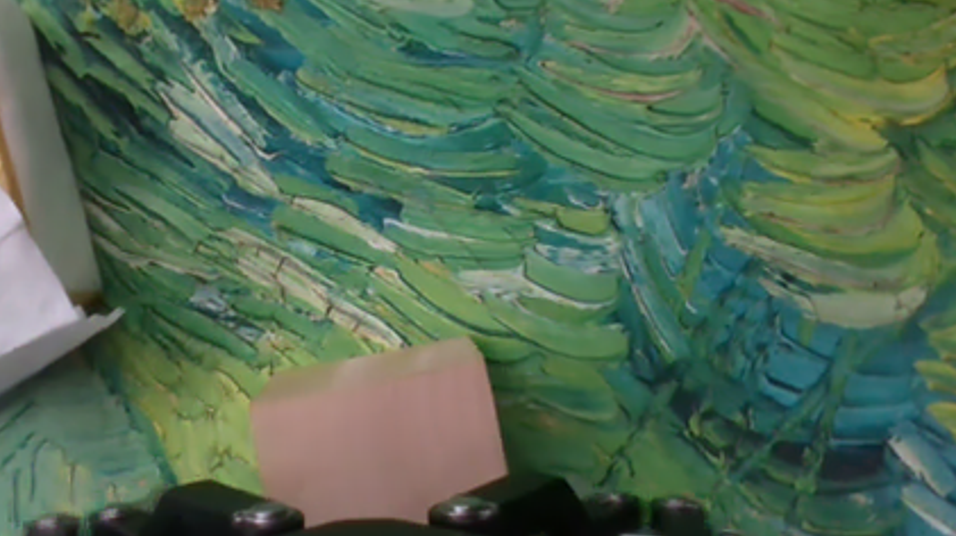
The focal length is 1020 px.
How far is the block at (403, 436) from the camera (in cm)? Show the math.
Physical span ≈ 5.8 cm
Edges: (260, 463), (496, 419)
Apparent span = √((496 - 260)² + (463 - 419)²) = 240 px
Distance = focal length × physical span / apparent span = 1020 × 5.8 / 240 = 24.6 cm
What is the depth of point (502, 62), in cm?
31.2
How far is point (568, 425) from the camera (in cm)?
30.8
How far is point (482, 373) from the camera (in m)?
0.25
